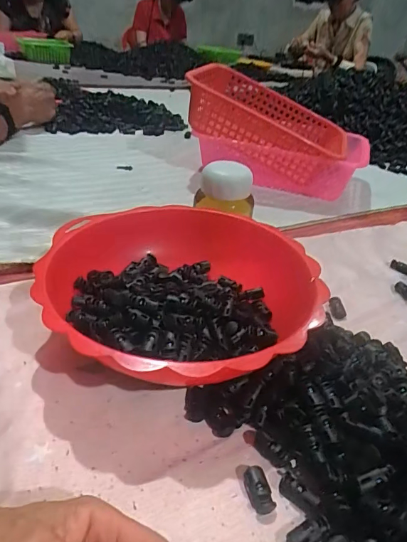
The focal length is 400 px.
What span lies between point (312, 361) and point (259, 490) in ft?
0.369

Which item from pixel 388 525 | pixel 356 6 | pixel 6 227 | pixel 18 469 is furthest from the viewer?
pixel 356 6

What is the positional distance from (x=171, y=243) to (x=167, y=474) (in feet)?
0.791

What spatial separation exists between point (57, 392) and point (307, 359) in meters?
0.203

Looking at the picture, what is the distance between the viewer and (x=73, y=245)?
0.391 metres

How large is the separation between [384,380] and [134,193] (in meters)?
0.486

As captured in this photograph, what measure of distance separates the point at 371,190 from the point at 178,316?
1.876 feet

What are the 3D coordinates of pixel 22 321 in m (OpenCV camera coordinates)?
(-0.171, 0.048, 0.380)

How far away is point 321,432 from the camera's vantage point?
273 millimetres

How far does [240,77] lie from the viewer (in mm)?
797

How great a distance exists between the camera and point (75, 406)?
12.11 inches

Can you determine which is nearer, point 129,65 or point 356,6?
point 129,65

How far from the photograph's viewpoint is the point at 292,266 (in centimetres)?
39.5

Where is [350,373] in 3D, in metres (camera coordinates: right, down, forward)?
(0.115, 0.081, 0.312)

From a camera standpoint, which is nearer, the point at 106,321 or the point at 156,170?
the point at 106,321

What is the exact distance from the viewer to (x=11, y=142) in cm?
74.1

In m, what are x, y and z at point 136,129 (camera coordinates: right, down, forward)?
(-0.147, -0.310, 0.881)

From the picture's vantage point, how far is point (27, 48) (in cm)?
149.8

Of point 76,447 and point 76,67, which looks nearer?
point 76,447

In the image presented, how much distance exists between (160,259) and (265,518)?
26.8 centimetres

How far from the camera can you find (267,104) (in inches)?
31.27

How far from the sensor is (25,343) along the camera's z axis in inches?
14.13

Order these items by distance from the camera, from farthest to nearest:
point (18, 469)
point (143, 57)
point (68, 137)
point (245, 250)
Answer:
1. point (143, 57)
2. point (68, 137)
3. point (245, 250)
4. point (18, 469)
